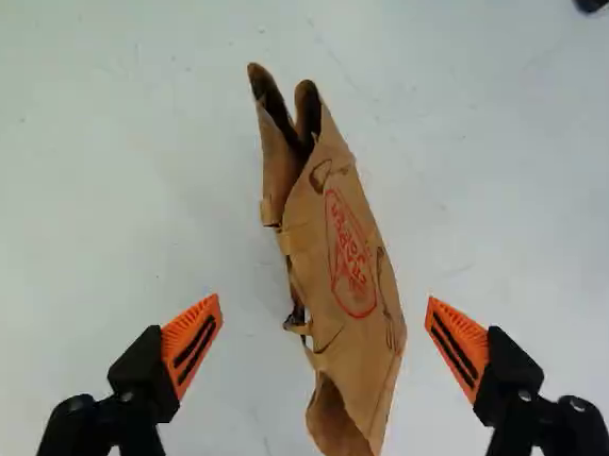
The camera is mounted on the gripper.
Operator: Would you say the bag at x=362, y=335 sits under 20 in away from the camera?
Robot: Yes
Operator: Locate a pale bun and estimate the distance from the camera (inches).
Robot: I don't see any pale bun in this image.
